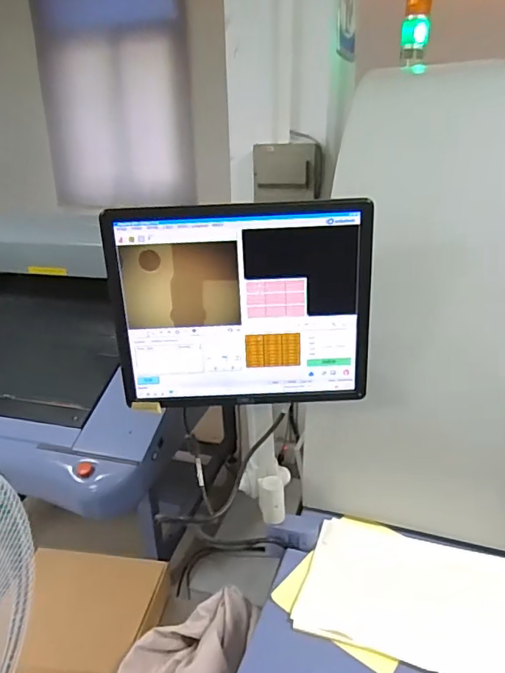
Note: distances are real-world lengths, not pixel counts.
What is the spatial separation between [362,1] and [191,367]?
5.353 ft

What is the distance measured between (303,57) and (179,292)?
3.741 feet

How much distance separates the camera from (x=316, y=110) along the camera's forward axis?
1.57 m

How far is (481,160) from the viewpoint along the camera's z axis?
0.86 meters

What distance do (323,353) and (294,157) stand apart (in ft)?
3.19

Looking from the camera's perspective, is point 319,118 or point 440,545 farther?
point 319,118

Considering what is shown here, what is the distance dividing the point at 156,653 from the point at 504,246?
0.91 metres

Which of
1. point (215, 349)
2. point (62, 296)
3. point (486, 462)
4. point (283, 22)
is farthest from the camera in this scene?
point (62, 296)

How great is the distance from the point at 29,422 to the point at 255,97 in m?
1.23

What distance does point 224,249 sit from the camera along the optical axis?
2.316ft

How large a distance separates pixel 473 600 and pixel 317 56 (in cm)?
145.9

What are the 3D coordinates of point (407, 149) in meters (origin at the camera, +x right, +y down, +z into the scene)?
(0.286, -0.344, 0.930)

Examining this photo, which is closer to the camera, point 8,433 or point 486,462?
point 486,462

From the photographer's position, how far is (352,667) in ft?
2.24

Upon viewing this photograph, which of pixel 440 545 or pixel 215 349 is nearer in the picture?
pixel 215 349

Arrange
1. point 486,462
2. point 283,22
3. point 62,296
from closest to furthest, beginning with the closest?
1. point 486,462
2. point 283,22
3. point 62,296

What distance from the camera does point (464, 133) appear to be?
89.8cm

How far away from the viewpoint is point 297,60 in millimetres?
1528

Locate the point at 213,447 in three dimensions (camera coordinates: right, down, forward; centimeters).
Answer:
(-19.9, 56.0, 255.2)

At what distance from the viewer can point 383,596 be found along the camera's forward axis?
0.80 m

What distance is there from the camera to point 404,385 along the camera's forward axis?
2.921ft

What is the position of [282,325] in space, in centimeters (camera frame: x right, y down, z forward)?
(4.4, -1.7, 74.4)

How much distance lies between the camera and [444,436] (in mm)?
868
